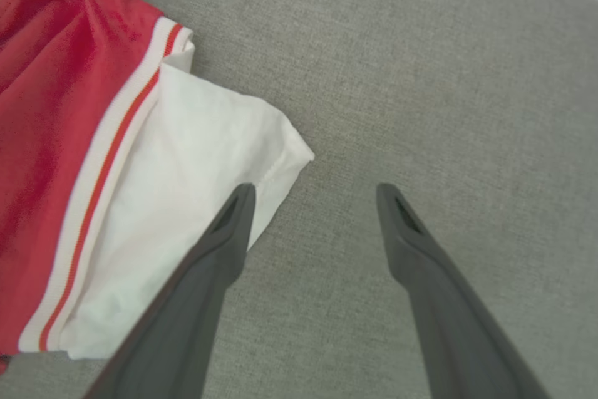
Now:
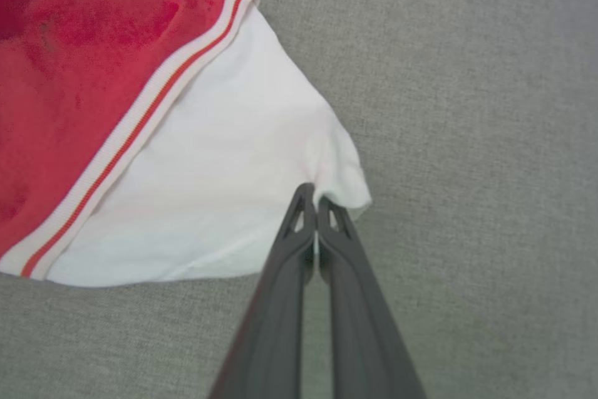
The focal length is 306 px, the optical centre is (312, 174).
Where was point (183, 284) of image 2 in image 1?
out of view
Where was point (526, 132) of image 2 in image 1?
[528, 335]
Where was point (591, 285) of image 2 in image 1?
out of view
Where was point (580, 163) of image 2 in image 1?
[566, 362]
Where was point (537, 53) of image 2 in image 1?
[562, 253]
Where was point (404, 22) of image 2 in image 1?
[443, 217]
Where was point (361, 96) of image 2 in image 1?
[387, 298]
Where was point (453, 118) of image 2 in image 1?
hidden
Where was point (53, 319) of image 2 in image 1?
out of view
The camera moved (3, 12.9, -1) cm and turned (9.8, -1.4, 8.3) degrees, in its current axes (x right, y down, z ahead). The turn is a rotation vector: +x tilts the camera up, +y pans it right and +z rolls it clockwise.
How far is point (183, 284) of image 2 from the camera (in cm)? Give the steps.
Same point in image 1: out of view, so can't triangulate
Estimated depth ≈ 13.5 cm
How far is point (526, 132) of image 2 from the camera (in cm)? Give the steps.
Same point in image 1: (528, 335)
Lens distortion: too large to triangulate
Estimated depth ≈ 16.7 cm
